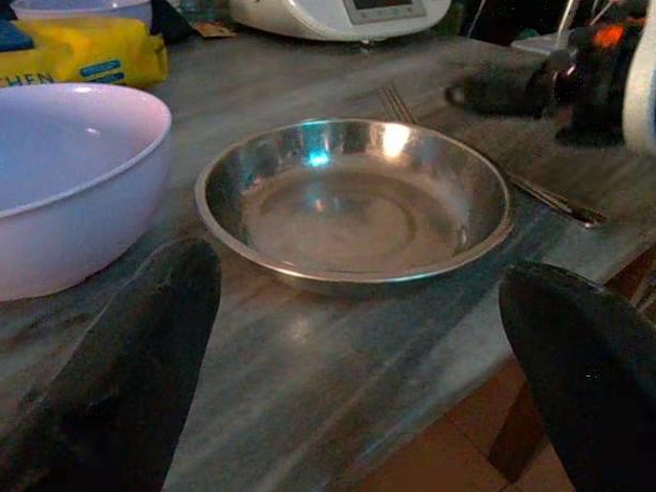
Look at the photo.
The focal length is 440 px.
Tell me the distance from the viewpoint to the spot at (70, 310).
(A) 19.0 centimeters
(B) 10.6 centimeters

A

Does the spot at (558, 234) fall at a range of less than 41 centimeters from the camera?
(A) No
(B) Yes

B

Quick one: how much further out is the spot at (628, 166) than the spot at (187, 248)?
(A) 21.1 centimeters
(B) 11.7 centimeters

A

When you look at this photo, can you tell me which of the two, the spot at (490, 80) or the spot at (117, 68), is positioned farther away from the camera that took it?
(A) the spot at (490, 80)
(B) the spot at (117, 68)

B

